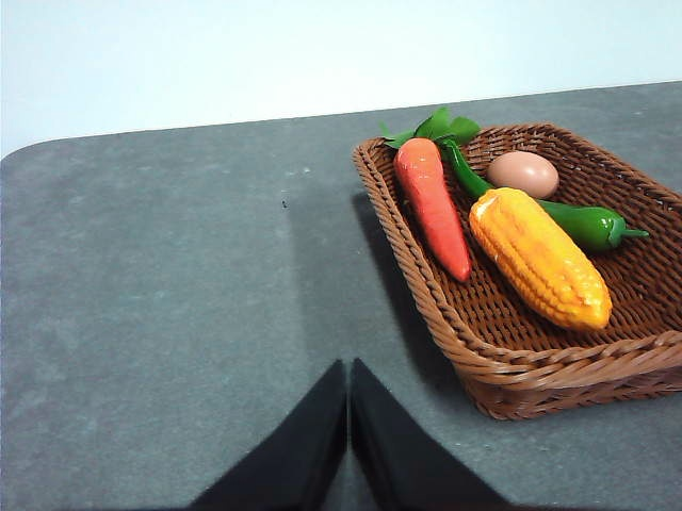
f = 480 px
### Verify: TCP axis passes within 1.1 inches of the red-orange carrot at (436, 202). (yes/no)
No.

### How far is the brown wicker basket at (427, 286) displaced sideways from the gripper fingers? Measure in inches.
1.6 to the right

### How far do the fingertips need to slide left or right to match up with the green pepper at (575, 221)? Measure in inches.
6.3 to the right

### Which is closest to the pincers, the tan egg at (523, 174) or the corn at (540, 257)?
corn

### From this vantage point, how far off is the red-orange carrot at (436, 202)? Measure in inches.
14.3

### What distance separates the brown wicker basket at (427, 286) from the camera? Measure in inches.
9.8

